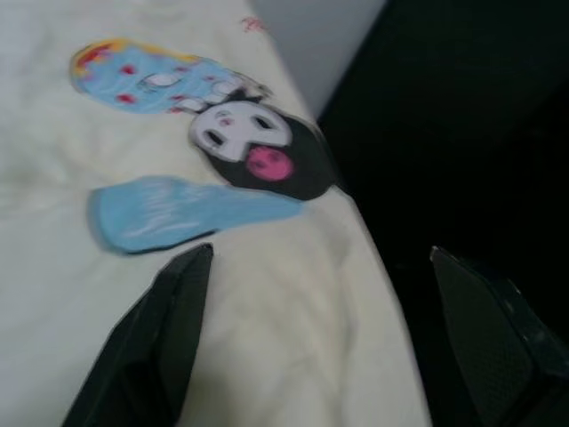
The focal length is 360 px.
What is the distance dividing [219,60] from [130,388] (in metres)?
0.408

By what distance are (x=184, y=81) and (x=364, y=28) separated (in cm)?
68.5

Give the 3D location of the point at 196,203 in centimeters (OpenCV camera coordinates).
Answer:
(-6.4, -0.5, 25.7)

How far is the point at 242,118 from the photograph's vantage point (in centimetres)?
34.6

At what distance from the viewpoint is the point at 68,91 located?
0.912 ft

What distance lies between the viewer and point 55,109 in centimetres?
26.0

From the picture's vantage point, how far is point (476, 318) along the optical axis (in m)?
0.084

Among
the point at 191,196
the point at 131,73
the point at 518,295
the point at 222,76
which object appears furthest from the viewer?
the point at 222,76

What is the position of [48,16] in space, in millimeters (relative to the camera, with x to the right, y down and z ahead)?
(-215, -176, 327)

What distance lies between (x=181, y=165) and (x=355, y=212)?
159 millimetres

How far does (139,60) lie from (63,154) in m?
0.153

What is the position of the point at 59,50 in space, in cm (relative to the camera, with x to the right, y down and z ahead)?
(-19.1, -13.5, 30.4)

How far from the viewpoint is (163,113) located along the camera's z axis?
30.7 centimetres

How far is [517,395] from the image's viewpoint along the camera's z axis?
7.0 cm

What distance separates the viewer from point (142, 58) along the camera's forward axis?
351 millimetres

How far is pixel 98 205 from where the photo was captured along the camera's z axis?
22.3 cm

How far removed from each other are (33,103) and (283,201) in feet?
0.631

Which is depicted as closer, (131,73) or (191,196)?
(191,196)

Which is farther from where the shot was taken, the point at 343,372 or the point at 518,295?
the point at 343,372

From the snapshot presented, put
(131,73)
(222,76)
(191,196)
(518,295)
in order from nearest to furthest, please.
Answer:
(518,295)
(191,196)
(131,73)
(222,76)

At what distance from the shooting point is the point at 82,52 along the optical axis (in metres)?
0.316

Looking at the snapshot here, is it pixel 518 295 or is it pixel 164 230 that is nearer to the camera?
pixel 518 295
